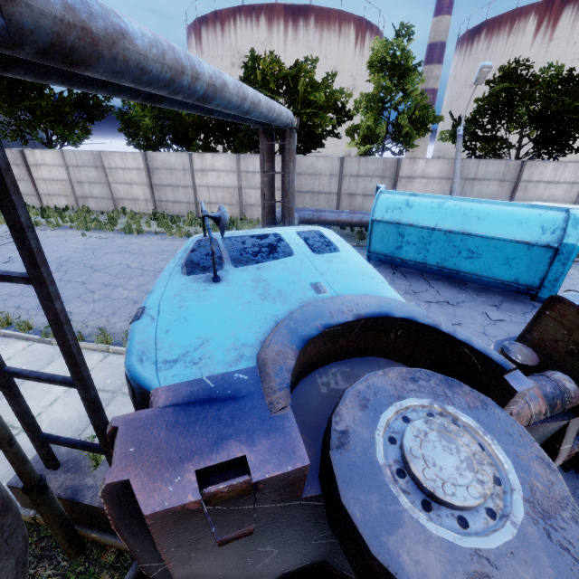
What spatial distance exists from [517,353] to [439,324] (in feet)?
3.88

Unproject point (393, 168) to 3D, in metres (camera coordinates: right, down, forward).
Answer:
(5.43, -6.28, 15.05)

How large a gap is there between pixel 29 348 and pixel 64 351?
574cm

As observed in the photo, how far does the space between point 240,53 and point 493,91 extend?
69.6 metres

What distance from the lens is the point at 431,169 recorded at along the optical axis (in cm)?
1486

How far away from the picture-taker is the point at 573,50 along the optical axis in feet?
188

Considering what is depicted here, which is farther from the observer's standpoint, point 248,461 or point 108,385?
point 108,385

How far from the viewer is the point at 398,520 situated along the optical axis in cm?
134

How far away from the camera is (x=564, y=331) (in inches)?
104

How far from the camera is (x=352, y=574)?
8.86 feet

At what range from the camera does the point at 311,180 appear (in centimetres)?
1608

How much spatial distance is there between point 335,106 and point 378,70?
16.6 ft

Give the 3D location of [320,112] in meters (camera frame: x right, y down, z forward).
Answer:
(1.77, -10.02, 16.41)

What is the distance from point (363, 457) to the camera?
1553 mm

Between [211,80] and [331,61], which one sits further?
[331,61]

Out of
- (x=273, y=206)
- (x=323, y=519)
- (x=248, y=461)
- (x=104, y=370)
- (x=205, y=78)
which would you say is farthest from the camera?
(x=273, y=206)

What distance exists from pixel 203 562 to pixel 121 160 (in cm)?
2066

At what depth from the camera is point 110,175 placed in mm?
18078

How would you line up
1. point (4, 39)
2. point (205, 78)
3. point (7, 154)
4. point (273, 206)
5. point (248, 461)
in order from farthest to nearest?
point (7, 154) > point (273, 206) > point (205, 78) > point (4, 39) > point (248, 461)

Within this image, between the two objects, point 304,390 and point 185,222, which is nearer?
point 304,390

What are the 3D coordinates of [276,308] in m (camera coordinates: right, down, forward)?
(-0.11, 0.15, 2.38)

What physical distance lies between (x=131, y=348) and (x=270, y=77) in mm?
17604

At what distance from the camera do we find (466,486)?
56.7 inches
